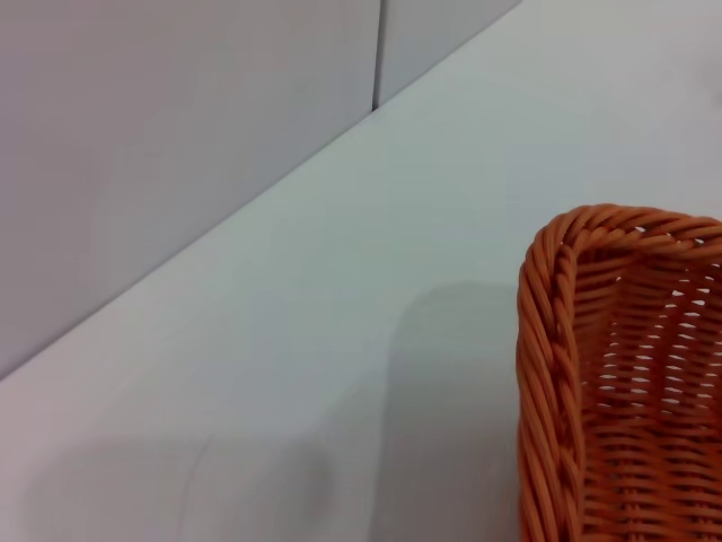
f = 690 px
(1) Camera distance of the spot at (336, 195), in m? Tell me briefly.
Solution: In this image, the depth of the spot at (336, 195) is roughly 0.376 m.
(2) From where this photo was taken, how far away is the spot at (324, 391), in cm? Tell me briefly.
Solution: The spot at (324, 391) is at a depth of 31.1 cm.
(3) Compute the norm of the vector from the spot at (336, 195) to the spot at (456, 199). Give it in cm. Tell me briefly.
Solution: distance from the spot at (336, 195) to the spot at (456, 199) is roughly 6.6 cm
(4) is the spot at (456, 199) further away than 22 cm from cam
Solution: yep
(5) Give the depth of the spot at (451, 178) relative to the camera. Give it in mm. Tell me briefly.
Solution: The spot at (451, 178) lies at roughly 388 mm from the camera.
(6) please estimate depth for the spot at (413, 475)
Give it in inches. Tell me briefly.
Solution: The distance from the camera to the spot at (413, 475) is 11.5 in.
